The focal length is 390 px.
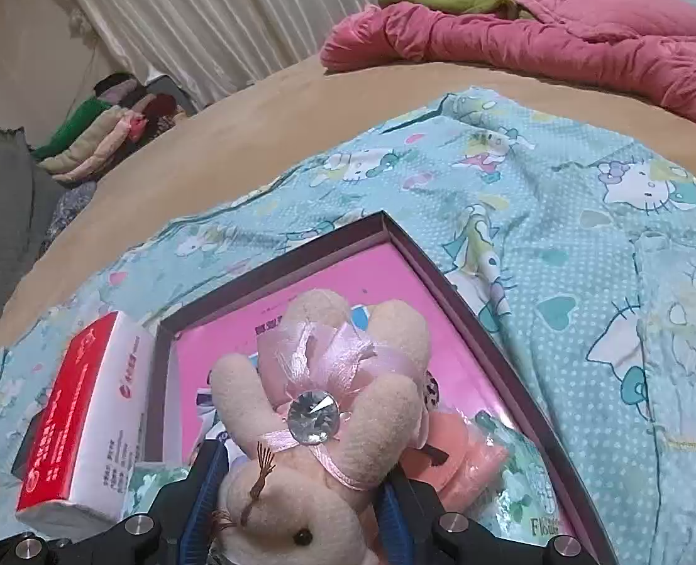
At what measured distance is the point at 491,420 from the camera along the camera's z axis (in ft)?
0.480

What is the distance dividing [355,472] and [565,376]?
0.159 m

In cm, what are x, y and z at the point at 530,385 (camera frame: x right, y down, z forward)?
(10.4, 5.3, 19.5)

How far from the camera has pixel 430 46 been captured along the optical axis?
2.471 ft

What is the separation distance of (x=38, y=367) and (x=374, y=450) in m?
0.625

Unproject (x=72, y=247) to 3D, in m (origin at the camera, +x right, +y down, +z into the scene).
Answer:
(-0.704, -0.121, 0.827)

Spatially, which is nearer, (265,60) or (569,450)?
(569,450)

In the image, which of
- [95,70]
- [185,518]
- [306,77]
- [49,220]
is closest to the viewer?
[185,518]

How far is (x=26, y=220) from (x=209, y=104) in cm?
167.7

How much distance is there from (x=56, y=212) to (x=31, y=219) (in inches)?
5.24

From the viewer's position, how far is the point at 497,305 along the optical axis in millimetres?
232

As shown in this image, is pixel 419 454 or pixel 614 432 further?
pixel 614 432

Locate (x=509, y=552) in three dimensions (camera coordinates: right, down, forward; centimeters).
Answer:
(3.8, 5.7, 6.5)

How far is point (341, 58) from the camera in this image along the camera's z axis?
37.74 inches

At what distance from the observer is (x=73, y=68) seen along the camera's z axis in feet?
6.148

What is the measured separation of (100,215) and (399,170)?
89.4cm

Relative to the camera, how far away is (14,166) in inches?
47.08

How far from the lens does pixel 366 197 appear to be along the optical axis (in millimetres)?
420

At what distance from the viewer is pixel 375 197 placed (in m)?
0.413

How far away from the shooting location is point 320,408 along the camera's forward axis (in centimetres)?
10.3

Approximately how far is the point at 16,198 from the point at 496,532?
1.769 m

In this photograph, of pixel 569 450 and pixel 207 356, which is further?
pixel 207 356

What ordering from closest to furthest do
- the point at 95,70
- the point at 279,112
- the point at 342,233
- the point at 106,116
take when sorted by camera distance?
the point at 342,233 < the point at 279,112 < the point at 106,116 < the point at 95,70
